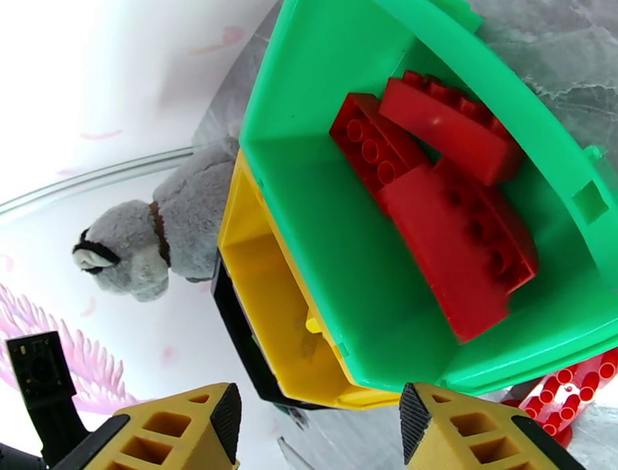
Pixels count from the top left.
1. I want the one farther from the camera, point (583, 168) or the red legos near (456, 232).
the red legos near (456, 232)
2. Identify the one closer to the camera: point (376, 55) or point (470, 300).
point (470, 300)
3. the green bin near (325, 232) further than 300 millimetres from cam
nope
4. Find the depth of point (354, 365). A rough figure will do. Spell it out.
one hundred twenty-seven millimetres
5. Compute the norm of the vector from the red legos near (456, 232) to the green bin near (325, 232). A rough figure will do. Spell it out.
sixty-two millimetres
